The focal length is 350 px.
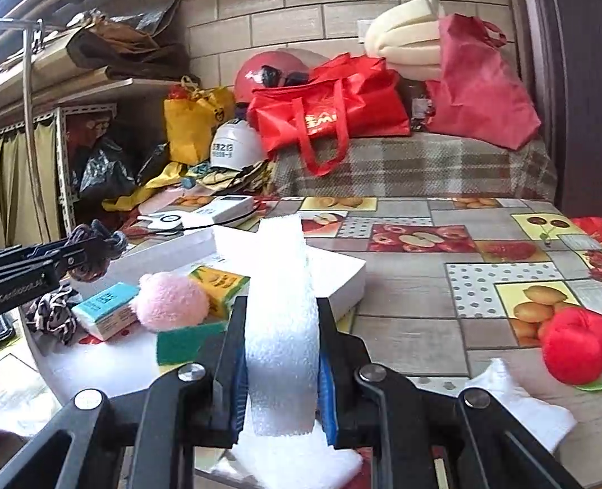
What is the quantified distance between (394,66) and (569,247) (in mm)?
660

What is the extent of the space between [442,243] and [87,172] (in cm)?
111.4

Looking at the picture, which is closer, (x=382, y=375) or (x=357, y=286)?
(x=382, y=375)

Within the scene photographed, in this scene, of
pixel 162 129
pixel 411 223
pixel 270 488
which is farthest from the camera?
pixel 162 129

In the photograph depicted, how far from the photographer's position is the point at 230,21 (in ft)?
3.565

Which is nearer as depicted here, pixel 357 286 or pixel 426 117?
pixel 357 286

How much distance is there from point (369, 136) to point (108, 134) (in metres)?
0.926

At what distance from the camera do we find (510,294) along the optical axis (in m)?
0.335

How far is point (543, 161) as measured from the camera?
653 mm

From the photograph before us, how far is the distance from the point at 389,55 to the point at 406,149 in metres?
0.269

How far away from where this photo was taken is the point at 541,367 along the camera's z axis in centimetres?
22.5

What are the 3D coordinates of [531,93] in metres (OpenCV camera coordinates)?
(0.663, -0.408, 0.754)

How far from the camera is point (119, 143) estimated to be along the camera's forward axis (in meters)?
1.083

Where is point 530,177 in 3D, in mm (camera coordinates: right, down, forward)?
(539, -145, 670)

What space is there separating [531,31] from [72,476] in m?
1.107

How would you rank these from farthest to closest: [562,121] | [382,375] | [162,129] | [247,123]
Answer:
[162,129] → [247,123] → [562,121] → [382,375]

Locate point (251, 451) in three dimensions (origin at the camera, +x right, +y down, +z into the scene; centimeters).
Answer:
(-2.9, 13.2, 19.0)

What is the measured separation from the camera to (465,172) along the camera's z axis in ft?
2.417

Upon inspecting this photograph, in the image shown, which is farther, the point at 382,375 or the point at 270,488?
the point at 270,488

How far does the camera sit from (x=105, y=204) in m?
1.160

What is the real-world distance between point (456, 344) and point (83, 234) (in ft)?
1.080

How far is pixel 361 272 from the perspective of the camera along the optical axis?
34.6 centimetres

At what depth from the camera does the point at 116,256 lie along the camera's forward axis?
0.866ft
